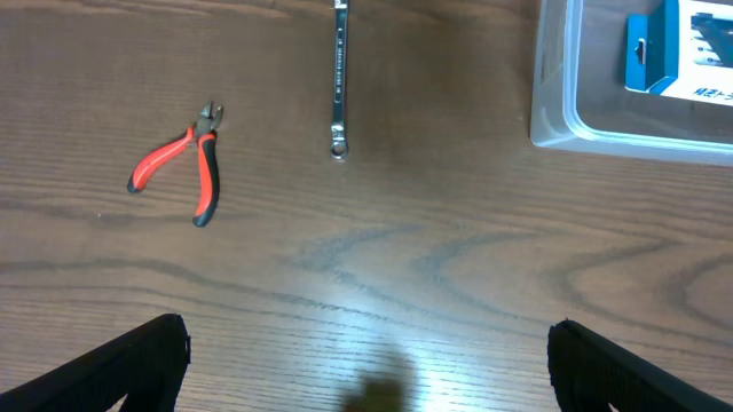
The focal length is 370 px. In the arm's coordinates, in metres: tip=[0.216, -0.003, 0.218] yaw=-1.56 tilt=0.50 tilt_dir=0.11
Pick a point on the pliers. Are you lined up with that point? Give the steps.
Pliers: pixel (199, 135)
Going straight down, the gripper lands at: (381, 256)
Gap right in the image ≈ -0.164 m
Gap up in the image ≈ 0.107 m
Image right, in the arm's axes = (cos(yaw), sin(yaw)) = (cos(-1.56), sin(-1.56)) = (0.011, -1.000)
Image up, in the arm's axes = (-sin(yaw), cos(yaw)) = (1.000, 0.011)
Move = gap right · image right + gap up · image up = -0.164 · (0.011, -1.000) + 0.107 · (1.000, 0.011) = (0.105, 0.165) m
Goal = tip + move = (0.216, -0.003) + (0.105, 0.165) = (0.321, 0.162) m
Distance to move = √(0.105² + 0.165²) = 0.196 m
Lined up (within 0.02 m)? 0.196 ≥ 0.02, so no
